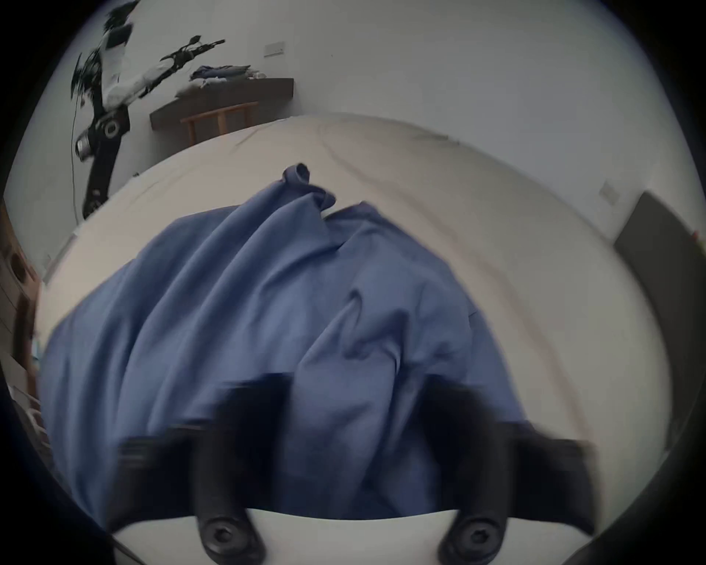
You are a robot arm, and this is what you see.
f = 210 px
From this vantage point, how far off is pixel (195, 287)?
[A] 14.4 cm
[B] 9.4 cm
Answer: A
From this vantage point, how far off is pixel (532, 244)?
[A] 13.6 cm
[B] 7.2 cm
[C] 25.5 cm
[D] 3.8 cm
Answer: C
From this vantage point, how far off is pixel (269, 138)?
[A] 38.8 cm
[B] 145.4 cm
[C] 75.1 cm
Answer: A
